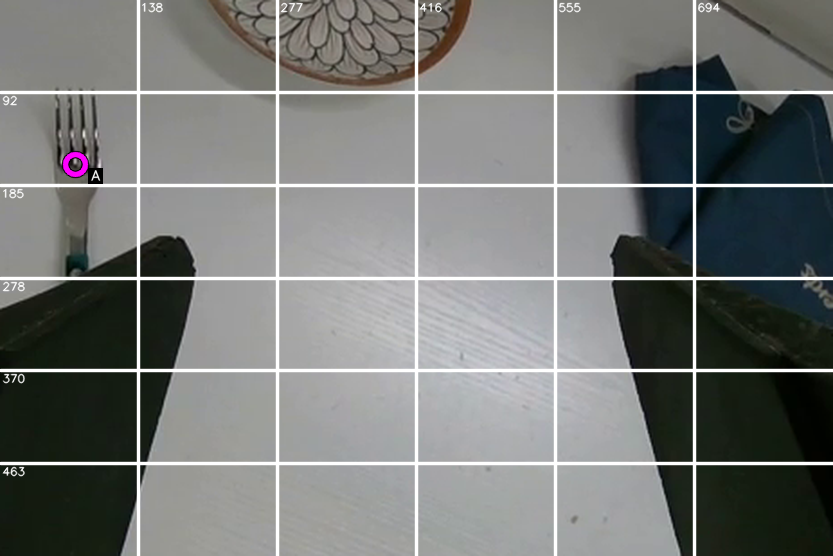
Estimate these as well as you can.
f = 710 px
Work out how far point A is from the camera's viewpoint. 42.0cm
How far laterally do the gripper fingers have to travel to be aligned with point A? left: 20.5cm
